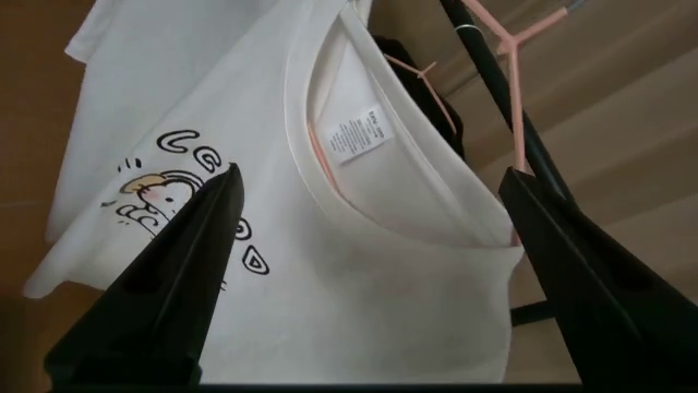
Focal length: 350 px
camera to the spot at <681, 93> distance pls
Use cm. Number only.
51
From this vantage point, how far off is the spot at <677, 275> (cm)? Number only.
56
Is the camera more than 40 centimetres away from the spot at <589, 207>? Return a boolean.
true
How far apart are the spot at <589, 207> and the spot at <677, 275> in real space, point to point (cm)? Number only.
16
